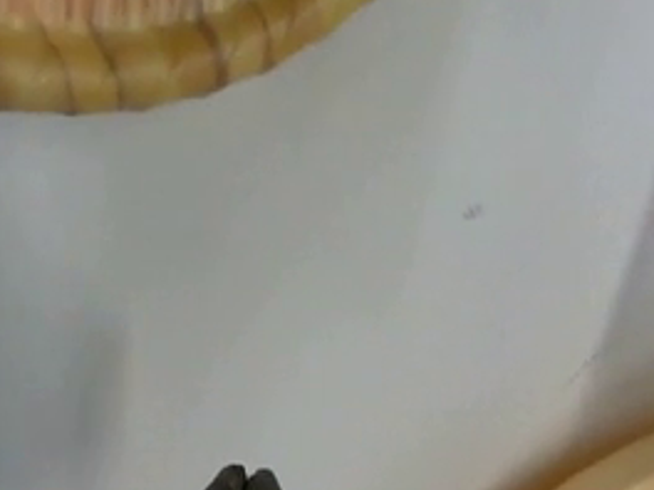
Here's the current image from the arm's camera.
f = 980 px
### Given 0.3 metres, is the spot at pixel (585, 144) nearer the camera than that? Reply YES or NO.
YES

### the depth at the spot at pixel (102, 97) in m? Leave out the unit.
0.147

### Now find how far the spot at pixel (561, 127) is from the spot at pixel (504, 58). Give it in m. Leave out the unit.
0.025

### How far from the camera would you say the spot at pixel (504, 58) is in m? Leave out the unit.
0.202

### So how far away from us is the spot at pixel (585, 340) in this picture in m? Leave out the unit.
0.259

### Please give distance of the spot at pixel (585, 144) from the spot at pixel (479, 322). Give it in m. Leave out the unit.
0.049

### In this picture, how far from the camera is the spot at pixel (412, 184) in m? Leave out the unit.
0.209

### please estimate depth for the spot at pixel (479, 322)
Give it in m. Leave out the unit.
0.239

